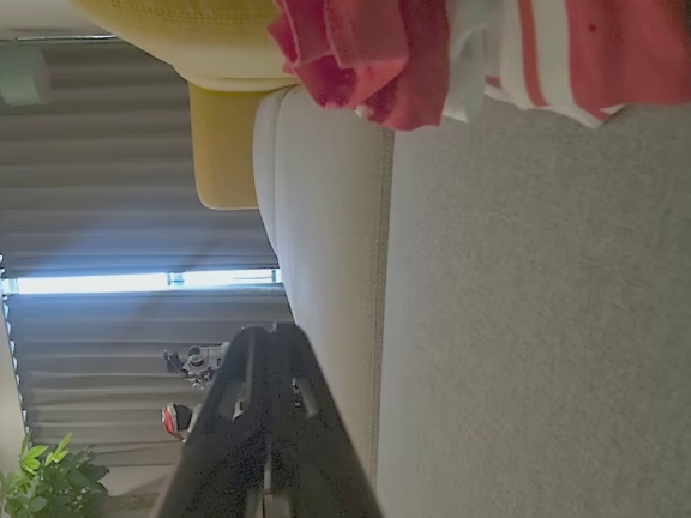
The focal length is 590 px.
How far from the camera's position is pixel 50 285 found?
380.4 centimetres

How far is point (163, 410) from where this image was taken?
4.146m

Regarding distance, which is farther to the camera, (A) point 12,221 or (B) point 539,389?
(A) point 12,221

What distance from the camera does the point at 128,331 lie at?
3.989m

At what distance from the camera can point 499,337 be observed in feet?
0.841

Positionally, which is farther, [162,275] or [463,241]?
[162,275]

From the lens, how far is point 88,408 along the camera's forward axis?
4069 millimetres

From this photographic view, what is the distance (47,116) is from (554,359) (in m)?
3.999

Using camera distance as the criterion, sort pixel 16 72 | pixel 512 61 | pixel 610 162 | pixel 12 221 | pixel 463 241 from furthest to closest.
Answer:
pixel 12 221, pixel 16 72, pixel 463 241, pixel 610 162, pixel 512 61

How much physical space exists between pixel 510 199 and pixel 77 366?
14.093ft

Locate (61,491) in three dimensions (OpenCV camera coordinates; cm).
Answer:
(-170.5, 140.3, 329.3)

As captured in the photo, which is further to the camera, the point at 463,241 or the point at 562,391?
the point at 463,241

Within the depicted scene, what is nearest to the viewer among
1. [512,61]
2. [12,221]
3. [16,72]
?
[512,61]

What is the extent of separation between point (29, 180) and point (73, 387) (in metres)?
1.502

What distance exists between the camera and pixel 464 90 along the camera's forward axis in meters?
0.200

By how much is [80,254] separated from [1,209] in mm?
582

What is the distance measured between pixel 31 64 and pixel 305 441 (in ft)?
12.758

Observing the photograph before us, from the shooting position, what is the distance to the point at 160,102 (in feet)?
12.112

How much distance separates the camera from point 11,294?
12.365 feet

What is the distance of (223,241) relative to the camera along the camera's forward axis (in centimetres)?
398.4

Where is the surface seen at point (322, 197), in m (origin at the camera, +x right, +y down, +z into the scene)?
(-0.035, -0.087, 0.850)

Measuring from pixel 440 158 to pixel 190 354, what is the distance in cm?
368.9

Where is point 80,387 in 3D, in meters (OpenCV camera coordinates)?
(-1.910, 0.932, 4.024)
